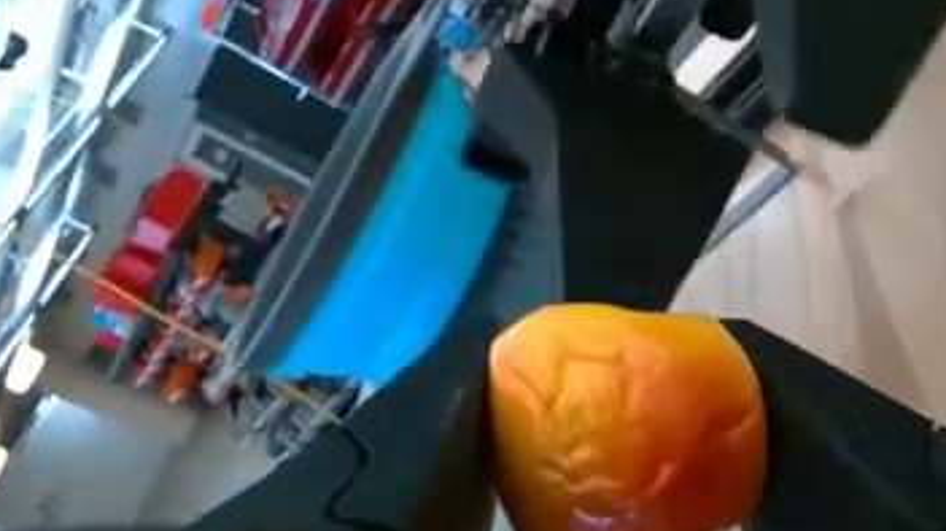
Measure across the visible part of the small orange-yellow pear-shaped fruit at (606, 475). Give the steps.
Physical size: about 2.8 cm
Endpoints: (504, 509), (763, 423)
Size in the image = sqrt((763 - 504)^2 + (509 - 423)^2) = 273 px
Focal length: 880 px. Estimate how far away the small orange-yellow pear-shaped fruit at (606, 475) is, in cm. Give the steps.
Distance = focal length * physical size / size in the image = 880 * 2.8 / 273 = 9.0 cm
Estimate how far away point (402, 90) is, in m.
0.36
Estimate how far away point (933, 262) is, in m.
0.38
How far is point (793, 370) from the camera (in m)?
0.09
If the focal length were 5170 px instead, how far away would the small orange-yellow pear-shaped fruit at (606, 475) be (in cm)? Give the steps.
Distance = focal length * physical size / size in the image = 5170 * 2.8 / 273 = 53.0 cm
